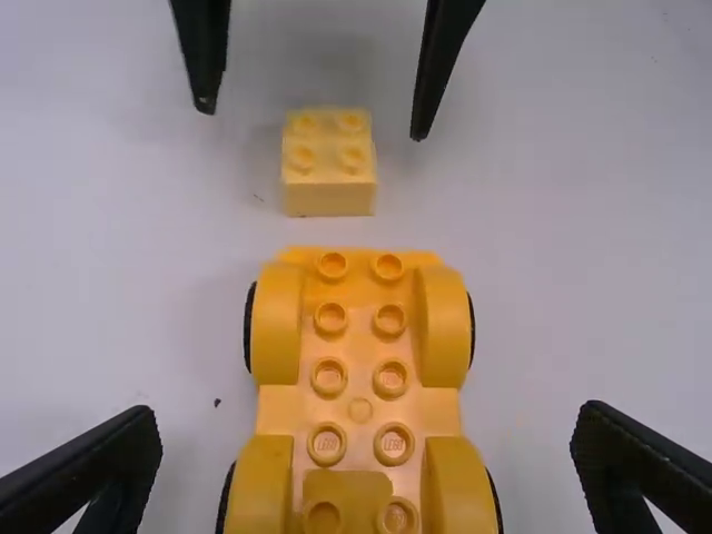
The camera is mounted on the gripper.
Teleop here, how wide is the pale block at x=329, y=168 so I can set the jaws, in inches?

1.3in

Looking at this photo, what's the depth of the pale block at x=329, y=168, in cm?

14.7cm

